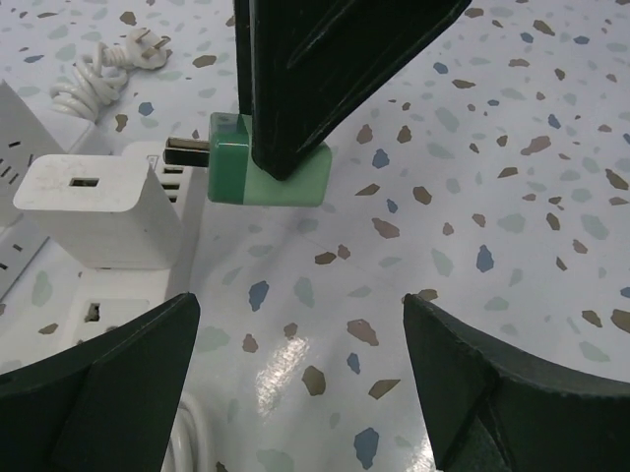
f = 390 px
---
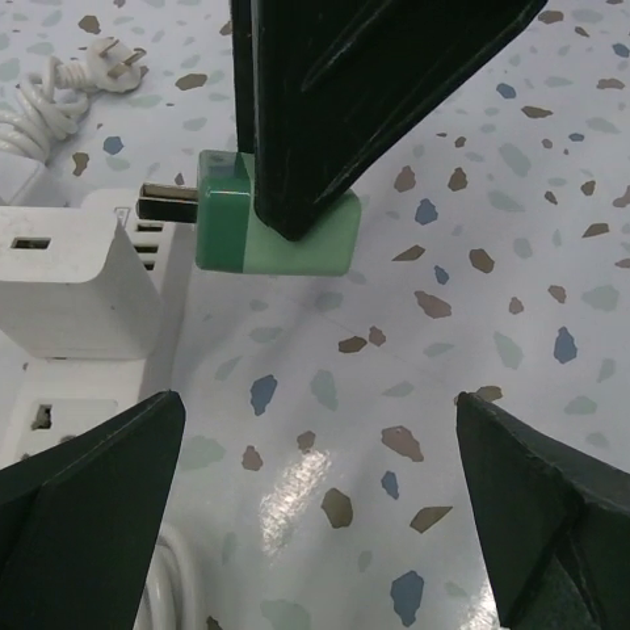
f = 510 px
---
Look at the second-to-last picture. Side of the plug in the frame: left.
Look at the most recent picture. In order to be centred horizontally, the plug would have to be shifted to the right.
